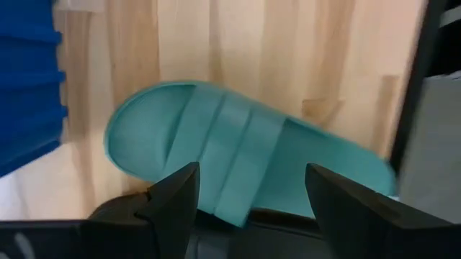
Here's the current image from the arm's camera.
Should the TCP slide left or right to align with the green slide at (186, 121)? left
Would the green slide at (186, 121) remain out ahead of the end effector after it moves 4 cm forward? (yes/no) yes
